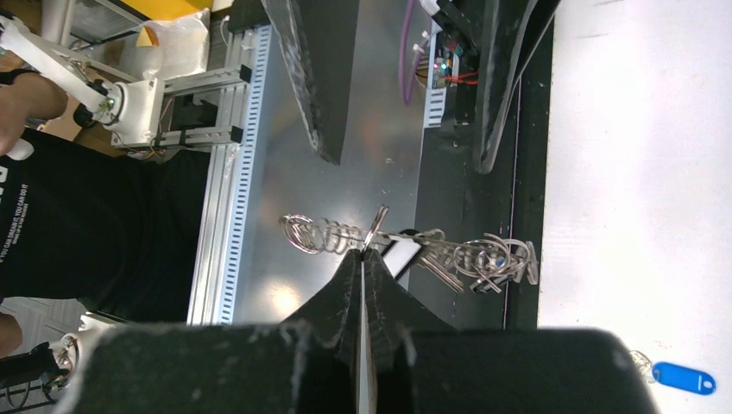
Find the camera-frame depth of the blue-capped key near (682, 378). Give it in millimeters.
Depth: 368mm.

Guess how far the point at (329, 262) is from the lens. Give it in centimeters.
It's about 59.3cm away.

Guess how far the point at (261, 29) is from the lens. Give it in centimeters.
It's roughly 74.8cm from the lens.

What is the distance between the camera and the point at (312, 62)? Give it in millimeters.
About 114mm.

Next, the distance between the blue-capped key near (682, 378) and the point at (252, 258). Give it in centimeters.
Somewhere around 61.3cm.

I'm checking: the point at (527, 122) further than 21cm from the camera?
Yes.

